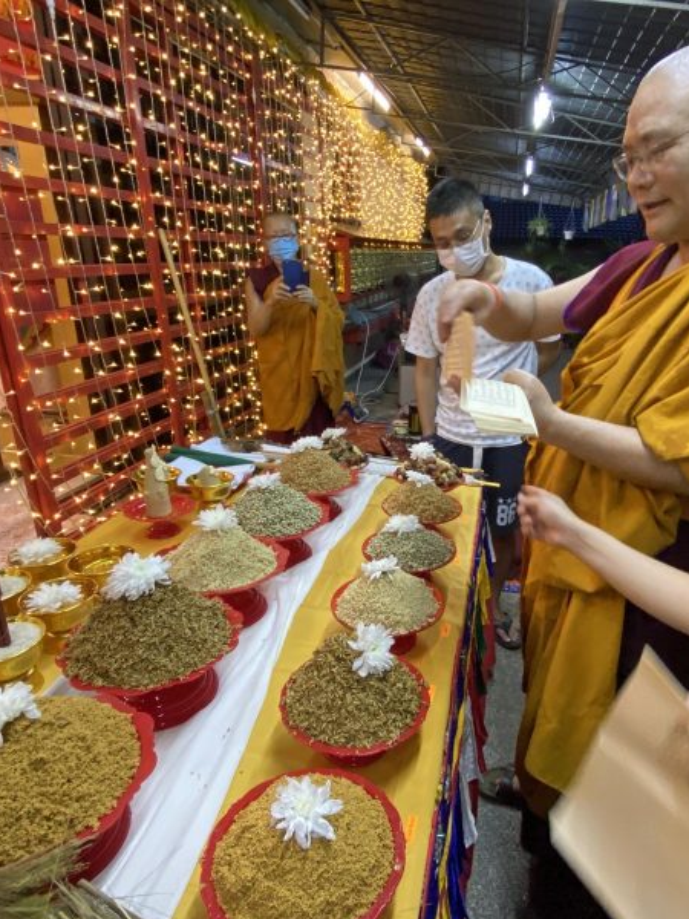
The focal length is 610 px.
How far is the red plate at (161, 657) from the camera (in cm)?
122.6
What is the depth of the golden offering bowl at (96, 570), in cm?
172.1
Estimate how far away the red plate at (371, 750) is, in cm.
112.6
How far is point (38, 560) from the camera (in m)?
1.668
